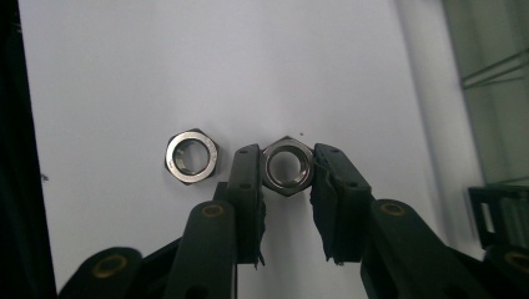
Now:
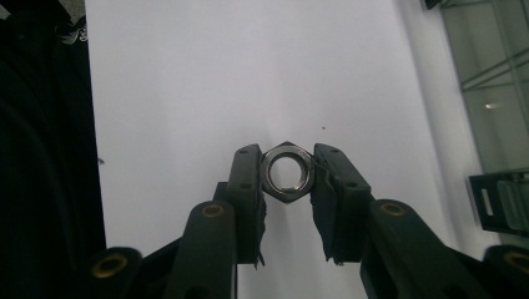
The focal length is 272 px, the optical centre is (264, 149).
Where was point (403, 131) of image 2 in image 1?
[394, 136]
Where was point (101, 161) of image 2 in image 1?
[45, 177]
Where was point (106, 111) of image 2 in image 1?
[49, 118]
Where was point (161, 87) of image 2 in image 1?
[113, 89]
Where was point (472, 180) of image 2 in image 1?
[471, 192]
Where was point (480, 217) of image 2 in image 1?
[479, 233]
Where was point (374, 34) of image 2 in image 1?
[363, 21]
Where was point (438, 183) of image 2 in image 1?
[433, 195]
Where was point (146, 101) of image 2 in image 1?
[95, 106]
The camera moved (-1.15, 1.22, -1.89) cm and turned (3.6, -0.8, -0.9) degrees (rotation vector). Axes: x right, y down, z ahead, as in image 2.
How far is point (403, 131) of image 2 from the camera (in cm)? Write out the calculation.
Same point in image 1: (394, 136)
Lens distortion: small
With the camera's turn undone = (394, 136) rotated by (-3.6, 0.8, 0.9) degrees = (399, 155)
Shift in y = 155 − 131 = 24 px
Pixels from centre = 155 − 149 = 6 px
Depth = (focal length × move down − pixels from centre × move ahead) / shift = (272 × 1.22 − 6 × (-1.89)) / 24 = (331.84 − (-11.34)) / 24 = 343.18 / 24 = 14.3 cm
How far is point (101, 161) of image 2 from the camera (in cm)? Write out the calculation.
Same point in image 1: (45, 177)
Lens distortion: small
With the camera's turn undone = (45, 177) rotated by (-3.6, 0.8, 0.9) degrees = (49, 191)
Shift in x = 49 − 101 = -52 px
Pixels from centre = 49 − 264 = -215 px
Depth = (focal length × move right − pixels from centre × move ahead) / shift = (272 × (-1.15) − (-215) × (-1.89)) / (-52) = (-312.8 − 406.35) / (-52) = -719.15 / (-52) = 13.8 cm
